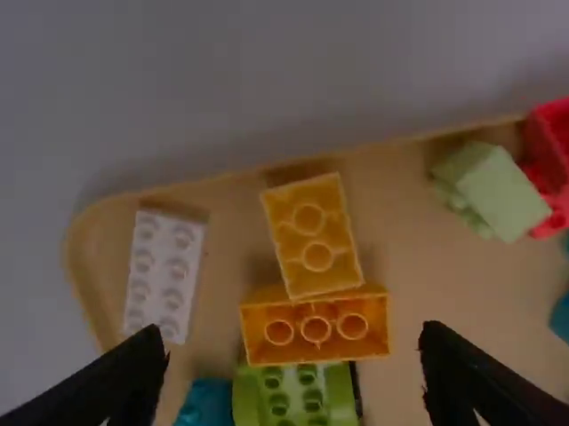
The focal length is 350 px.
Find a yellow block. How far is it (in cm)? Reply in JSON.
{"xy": [313, 239], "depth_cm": 14.1}
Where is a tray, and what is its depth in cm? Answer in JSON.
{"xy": [404, 249], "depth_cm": 16.6}
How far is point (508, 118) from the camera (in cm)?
13.8
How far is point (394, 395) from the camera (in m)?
0.187
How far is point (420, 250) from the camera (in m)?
0.166
